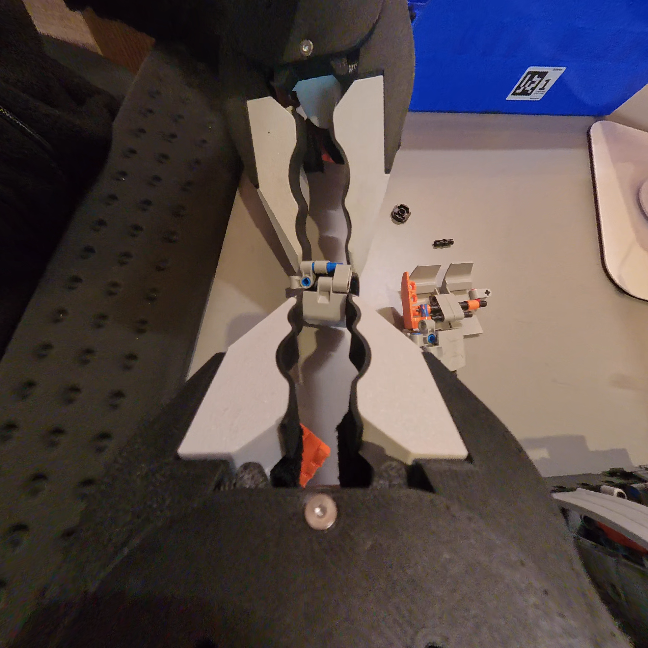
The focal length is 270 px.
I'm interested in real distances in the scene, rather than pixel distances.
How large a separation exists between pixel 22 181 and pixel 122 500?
7.45 inches

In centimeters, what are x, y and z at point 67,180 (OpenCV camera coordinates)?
(-16.4, -9.2, 17.4)

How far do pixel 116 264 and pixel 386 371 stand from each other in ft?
0.610

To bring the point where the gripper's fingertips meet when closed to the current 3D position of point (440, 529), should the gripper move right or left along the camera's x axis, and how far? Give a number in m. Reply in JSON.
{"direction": "right", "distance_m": 0.020}

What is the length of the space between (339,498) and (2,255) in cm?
21.4

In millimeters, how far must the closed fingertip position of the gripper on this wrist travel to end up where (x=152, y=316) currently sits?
109

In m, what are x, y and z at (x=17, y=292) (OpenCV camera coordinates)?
(-0.180, -0.019, 0.160)

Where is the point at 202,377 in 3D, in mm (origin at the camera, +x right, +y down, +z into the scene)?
(-37, 16, 83)

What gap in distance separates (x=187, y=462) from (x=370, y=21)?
0.581 ft

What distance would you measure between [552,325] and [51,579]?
34.9cm

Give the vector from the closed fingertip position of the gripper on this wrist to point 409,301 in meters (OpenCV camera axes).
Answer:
(0.057, 0.000, 0.029)

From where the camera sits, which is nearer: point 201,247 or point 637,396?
point 201,247

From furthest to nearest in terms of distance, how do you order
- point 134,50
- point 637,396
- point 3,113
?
point 134,50 → point 637,396 → point 3,113

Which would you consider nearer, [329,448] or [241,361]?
[241,361]

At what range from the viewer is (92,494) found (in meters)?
0.137

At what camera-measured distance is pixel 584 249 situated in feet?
0.832

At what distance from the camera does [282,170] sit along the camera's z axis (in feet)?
0.485

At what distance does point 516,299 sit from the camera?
0.228 m

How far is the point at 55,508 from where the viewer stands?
0.437 ft

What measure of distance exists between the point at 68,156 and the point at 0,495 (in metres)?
0.191

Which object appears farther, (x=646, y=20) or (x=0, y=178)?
(x=646, y=20)

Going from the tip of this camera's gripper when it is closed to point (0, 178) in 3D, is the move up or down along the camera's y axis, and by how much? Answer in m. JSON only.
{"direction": "up", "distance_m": 0.058}

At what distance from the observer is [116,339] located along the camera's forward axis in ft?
0.531

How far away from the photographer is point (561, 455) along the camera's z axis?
0.192 m

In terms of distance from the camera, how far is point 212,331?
0.190 metres

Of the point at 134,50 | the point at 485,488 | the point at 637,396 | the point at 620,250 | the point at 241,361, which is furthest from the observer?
the point at 134,50

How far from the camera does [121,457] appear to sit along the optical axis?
6.2cm
